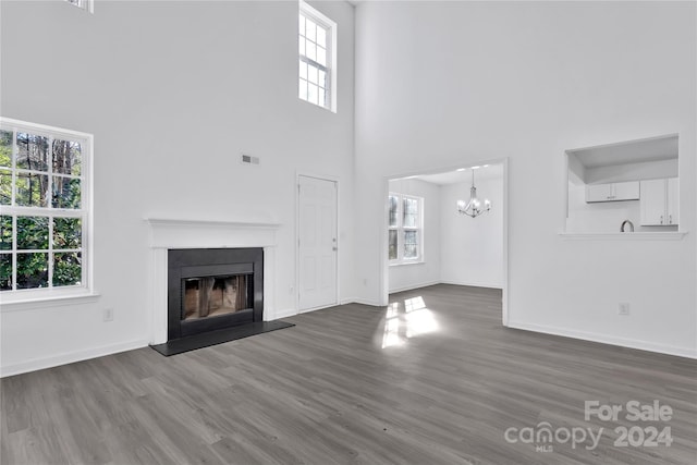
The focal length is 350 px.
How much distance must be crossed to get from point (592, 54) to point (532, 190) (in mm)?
1575

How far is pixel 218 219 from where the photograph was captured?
4.39 meters

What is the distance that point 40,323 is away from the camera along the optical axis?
10.2 feet

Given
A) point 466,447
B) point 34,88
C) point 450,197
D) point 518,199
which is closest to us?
point 466,447

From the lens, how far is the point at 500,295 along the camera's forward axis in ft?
23.0

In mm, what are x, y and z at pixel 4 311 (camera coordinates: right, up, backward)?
(-2872, -664, -2949)

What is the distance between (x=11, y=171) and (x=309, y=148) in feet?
11.4

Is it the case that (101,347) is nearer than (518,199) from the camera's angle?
Yes

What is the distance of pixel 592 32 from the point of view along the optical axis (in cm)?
390

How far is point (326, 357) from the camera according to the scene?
3.39 meters

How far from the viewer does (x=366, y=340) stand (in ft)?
13.0

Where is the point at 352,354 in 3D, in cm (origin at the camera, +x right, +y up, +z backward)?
(4, -120, -347)

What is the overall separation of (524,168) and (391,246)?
12.1ft

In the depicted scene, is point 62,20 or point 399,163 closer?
point 62,20

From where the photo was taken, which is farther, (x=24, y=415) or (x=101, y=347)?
(x=101, y=347)

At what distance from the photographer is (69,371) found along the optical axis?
3.05m

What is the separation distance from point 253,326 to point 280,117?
9.71 feet

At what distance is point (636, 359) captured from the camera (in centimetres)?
333

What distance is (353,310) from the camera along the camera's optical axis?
5.52 meters

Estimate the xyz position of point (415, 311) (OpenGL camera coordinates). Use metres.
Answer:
(1.04, -1.23, -5.47)

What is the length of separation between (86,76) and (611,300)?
5832 mm

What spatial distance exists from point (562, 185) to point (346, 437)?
3678 millimetres

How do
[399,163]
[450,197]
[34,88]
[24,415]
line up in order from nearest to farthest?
[24,415] < [34,88] < [399,163] < [450,197]
